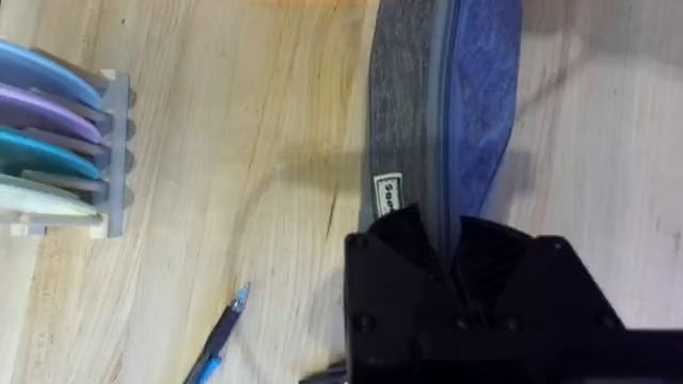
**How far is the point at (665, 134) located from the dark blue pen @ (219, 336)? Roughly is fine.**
315 mm

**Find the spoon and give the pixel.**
I can't find the spoon in this picture.

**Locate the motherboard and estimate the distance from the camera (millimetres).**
This photo doesn't show any motherboard.

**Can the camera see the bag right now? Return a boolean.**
True

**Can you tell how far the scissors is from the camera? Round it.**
I'd need a view that shows the scissors, and this one doesn't.

